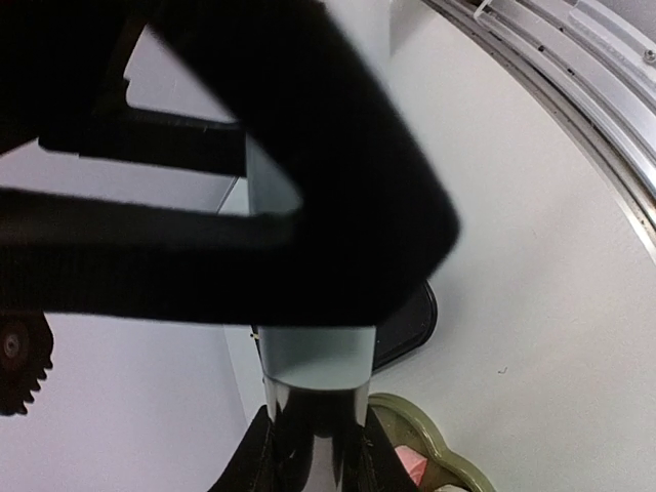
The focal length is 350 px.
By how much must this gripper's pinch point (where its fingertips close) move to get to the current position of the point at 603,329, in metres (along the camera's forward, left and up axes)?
(0.107, -0.219, -0.016)

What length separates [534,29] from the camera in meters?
0.239

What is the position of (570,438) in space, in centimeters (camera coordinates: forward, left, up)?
(20.3, -20.8, -16.3)

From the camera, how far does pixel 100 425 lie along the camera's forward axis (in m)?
0.497

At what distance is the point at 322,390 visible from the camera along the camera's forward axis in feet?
0.200

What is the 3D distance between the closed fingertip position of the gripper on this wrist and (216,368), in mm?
685

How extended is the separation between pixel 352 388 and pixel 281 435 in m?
0.023

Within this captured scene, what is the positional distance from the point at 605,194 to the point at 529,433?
20.9 cm

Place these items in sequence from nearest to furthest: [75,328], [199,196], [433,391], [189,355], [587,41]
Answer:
[587,41] → [433,391] → [75,328] → [189,355] → [199,196]

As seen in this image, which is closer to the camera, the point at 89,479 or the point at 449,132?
the point at 449,132

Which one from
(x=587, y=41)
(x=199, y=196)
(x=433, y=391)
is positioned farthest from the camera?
(x=199, y=196)

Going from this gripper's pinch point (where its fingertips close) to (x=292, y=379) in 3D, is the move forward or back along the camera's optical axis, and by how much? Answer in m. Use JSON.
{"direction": "back", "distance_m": 0.032}

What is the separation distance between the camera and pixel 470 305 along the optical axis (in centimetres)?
30.0

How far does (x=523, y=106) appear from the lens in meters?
0.264

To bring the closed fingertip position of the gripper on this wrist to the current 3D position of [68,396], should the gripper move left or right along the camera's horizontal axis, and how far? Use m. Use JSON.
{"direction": "left", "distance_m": 0.470}

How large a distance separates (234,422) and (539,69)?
766 millimetres

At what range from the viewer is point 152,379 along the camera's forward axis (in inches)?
23.97

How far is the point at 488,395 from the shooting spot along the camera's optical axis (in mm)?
273

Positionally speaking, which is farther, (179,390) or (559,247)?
(179,390)

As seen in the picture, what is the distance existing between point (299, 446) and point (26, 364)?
0.298ft

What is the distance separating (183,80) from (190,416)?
2.118 ft

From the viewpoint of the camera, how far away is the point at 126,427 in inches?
20.59

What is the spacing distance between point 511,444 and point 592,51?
34.7 centimetres

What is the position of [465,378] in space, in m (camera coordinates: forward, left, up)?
(0.294, -0.140, -0.132)

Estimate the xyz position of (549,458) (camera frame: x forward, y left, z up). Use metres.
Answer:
(0.213, -0.198, -0.187)

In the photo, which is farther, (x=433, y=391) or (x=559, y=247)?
(x=433, y=391)

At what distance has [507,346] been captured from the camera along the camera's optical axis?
0.871ft
